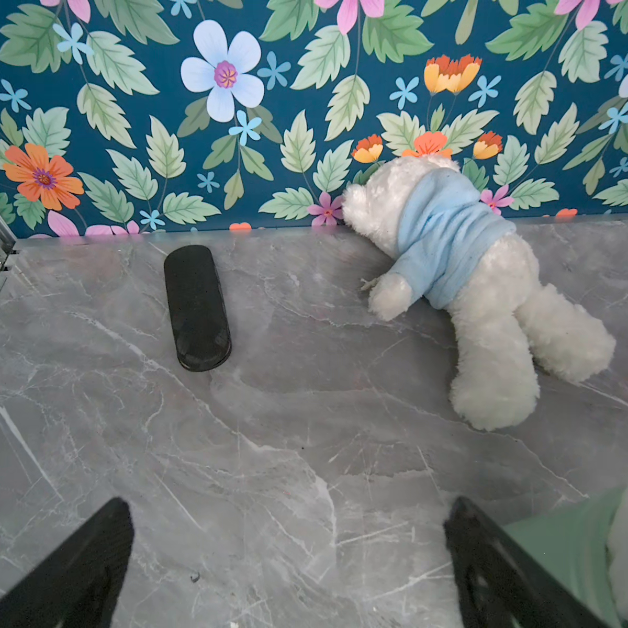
* **end effector aim correction toward the blue shirt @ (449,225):** right: 156 millimeters, up: 4 millimeters
* **the blue shirt ahead of fingertips along the tool axis:** 292 millimeters
* **TCP lateral offset to the white plush bear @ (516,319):** right: 234 millimeters
* **fingers to the white plush bear forward along the tool axis:** 266 millimeters
